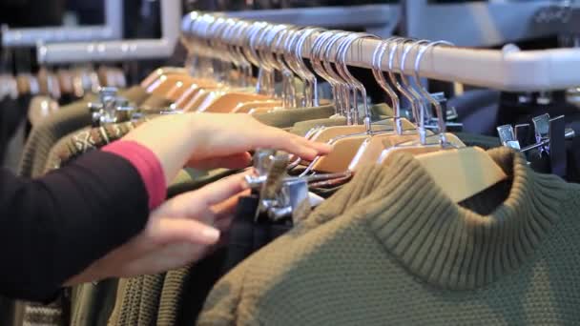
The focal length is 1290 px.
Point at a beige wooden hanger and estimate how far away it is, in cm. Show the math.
Pixel: (450, 161)
Endpoints: (403, 58), (473, 195)
Apparent span = sqrt((473 - 403)^2 + (195 - 58)^2) = 154 px
Real span: about 19.2 cm
Depth = focal length * real span / apparent span = 1290 * 19.2 / 154 = 160.8 cm
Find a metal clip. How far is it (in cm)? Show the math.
Pixel: (542, 132)
Endpoints: (541, 115), (544, 152)
Apparent span = sqrt((544 - 541)^2 + (152 - 115)^2) = 37 px
Real span: about 5.3 cm
Depth = focal length * real span / apparent span = 1290 * 5.3 / 37 = 184.8 cm
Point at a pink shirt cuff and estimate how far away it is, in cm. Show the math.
Pixel: (143, 168)
Endpoints: (121, 140), (165, 196)
Apparent span = sqrt((165 - 121)^2 + (196 - 140)^2) = 71 px
Real span: about 8.2 cm
Depth = focal length * real span / apparent span = 1290 * 8.2 / 71 = 149.0 cm
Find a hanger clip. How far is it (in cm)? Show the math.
Pixel: (542, 142)
Endpoints: (500, 126), (566, 152)
Apparent span = sqrt((566 - 500)^2 + (152 - 126)^2) = 71 px
Real span: about 10.1 cm
Depth = focal length * real span / apparent span = 1290 * 10.1 / 71 = 183.5 cm
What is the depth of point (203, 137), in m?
1.602
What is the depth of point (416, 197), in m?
1.515
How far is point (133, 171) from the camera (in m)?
1.453
